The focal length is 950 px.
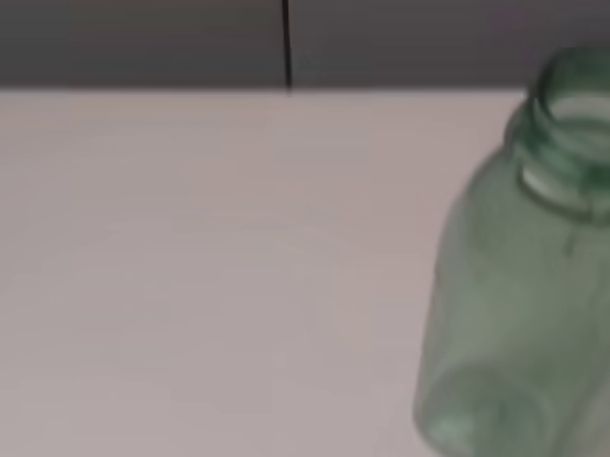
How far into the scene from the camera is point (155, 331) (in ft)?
1.403

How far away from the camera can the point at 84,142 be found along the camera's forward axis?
1.603ft

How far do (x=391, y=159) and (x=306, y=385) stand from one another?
0.428ft

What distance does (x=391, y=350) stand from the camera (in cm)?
42.3

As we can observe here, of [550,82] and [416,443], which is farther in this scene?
[416,443]

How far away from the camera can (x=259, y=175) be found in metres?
0.477

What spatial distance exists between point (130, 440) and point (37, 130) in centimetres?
18.0

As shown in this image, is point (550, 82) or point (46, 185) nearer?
point (550, 82)

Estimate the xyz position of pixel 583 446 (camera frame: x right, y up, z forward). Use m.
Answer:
(0.116, -0.091, 0.398)

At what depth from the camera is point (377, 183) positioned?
47.4cm

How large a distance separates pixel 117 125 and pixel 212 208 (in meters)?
0.074

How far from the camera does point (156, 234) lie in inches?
18.00

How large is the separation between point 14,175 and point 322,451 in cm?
20.9

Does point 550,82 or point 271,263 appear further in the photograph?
point 271,263

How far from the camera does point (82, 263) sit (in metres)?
0.448

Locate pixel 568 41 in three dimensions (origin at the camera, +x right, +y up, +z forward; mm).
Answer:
(176, 125, 657)

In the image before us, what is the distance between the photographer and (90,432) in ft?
1.316

